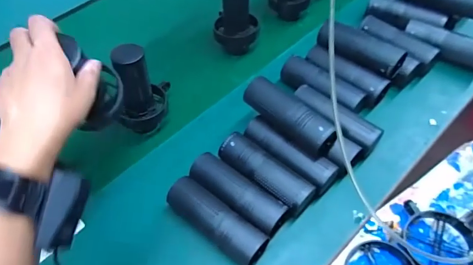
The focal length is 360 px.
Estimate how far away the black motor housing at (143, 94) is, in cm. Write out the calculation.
Opposite edges: (133, 43), (144, 134)
Physical size ≈ 16.2 cm
Size in pixels = √((144 − 133)² + (134 − 43)²) = 92 px
Distance from the camera = focal length × physical size / size in pixels = 360 × 16.2 / 92 = 63.4 cm
